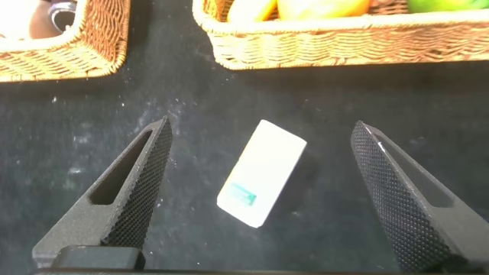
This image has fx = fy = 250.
Question: The small white box — how long is it?
Answer: Approx. 3.1 inches.

Question: Quick check: width of the small white box?
Answer: Approx. 1.6 inches.

